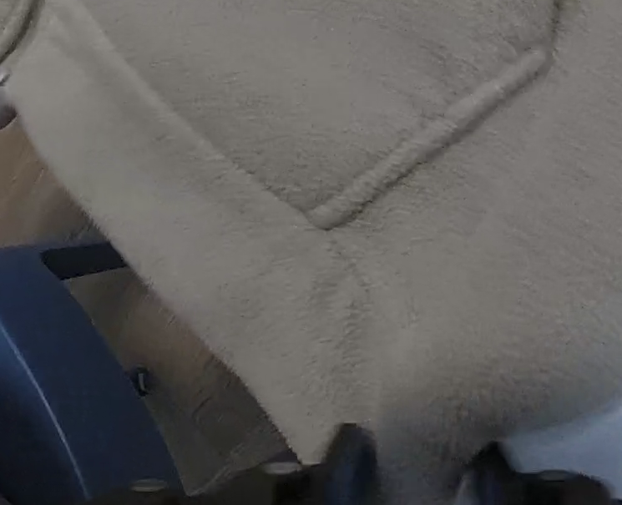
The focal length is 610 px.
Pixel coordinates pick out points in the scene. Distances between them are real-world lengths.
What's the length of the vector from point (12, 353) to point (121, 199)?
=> Roughly 13.6 centimeters.
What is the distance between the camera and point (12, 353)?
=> Roughly 29.7 centimeters.
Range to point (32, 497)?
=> Roughly 29.2 centimeters.
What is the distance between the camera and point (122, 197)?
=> Roughly 22.0 centimeters.
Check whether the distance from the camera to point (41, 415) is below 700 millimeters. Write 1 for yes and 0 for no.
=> 1
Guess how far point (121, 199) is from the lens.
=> Roughly 22.0 centimeters.
